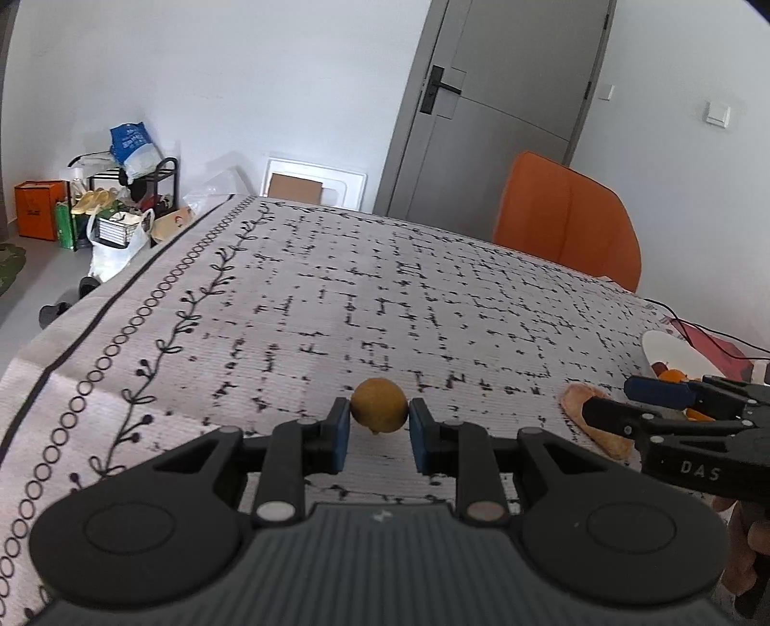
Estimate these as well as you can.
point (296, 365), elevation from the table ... 0.00 m
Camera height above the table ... 0.14 m
